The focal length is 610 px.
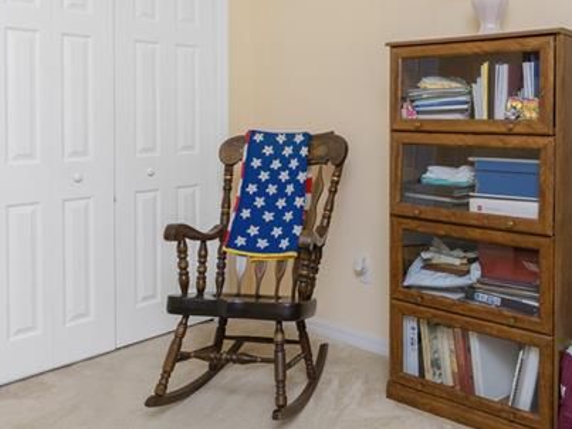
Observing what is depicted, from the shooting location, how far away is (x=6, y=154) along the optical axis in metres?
2.93

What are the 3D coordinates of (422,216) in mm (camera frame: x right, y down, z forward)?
(580, 0, 2523)

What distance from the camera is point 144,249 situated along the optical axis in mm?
3482

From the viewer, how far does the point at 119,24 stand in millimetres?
3177

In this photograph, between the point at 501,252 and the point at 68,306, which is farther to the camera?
the point at 68,306

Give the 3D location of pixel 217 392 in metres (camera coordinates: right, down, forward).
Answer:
(-0.26, 0.74, 2.88)

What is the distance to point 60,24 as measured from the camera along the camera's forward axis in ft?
9.80

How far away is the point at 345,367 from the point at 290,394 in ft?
1.20

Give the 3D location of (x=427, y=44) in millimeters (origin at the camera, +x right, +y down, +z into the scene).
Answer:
(585, -693, 2363)

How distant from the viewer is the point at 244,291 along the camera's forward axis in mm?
3823

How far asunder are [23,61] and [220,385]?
171 centimetres

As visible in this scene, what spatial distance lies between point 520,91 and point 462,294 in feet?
2.79

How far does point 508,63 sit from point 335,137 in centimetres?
97

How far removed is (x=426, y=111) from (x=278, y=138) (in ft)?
2.69

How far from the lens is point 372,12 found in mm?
2966

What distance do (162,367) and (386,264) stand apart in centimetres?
114

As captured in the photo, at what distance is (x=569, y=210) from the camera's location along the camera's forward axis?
2162 mm

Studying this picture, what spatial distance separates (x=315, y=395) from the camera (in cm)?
280

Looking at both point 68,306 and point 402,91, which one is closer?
point 402,91

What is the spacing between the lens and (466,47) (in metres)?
2.27
